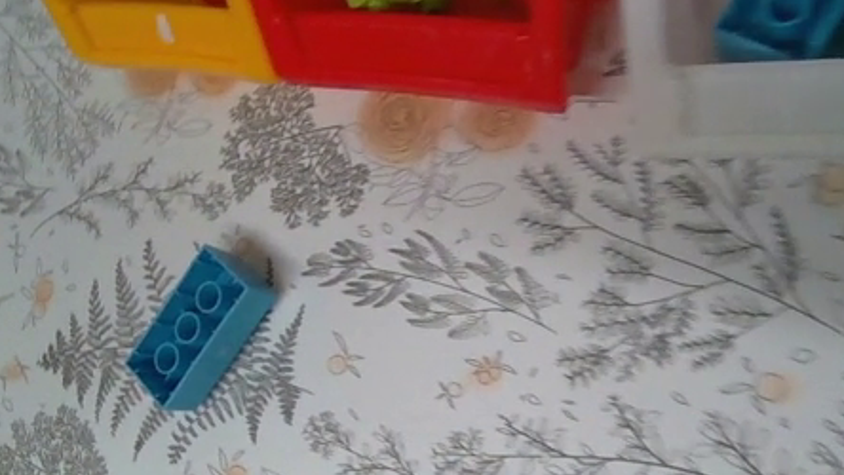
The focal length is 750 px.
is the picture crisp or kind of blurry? a bit blurry
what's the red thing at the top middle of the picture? bin
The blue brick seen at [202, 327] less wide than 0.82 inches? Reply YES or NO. NO
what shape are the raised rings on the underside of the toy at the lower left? round, like hollow circles
